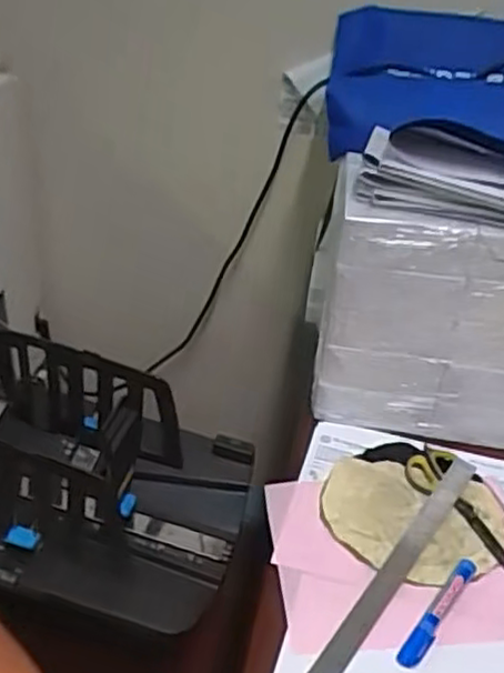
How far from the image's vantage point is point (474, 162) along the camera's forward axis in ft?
2.466

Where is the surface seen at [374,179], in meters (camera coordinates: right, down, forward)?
(0.124, -0.159, 0.773)

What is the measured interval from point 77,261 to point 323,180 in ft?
1.668

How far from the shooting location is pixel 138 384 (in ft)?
3.931

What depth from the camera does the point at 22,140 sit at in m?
1.289

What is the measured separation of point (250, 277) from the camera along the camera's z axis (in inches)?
55.45

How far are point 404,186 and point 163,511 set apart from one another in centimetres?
72.6

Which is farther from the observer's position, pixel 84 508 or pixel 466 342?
pixel 84 508

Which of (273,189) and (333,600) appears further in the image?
(273,189)

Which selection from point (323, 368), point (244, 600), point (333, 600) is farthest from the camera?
point (244, 600)

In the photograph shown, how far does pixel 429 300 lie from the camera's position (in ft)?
2.640

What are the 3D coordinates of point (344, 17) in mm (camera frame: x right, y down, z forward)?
(131, -449, 1087)

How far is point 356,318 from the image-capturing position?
841 millimetres

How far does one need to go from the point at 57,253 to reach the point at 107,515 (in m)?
0.501

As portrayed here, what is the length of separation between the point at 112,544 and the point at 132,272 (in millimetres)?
516

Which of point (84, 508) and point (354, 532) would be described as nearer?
point (354, 532)

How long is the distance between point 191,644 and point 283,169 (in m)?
0.745

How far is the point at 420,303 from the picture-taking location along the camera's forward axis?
81.1cm

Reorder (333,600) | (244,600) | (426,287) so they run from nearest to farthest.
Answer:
(333,600), (426,287), (244,600)

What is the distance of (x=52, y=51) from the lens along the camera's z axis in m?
1.127

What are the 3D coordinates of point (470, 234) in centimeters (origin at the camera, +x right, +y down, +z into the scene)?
(21.6, -10.0, 75.0)

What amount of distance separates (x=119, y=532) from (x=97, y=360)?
0.282 metres

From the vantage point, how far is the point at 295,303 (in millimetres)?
1395
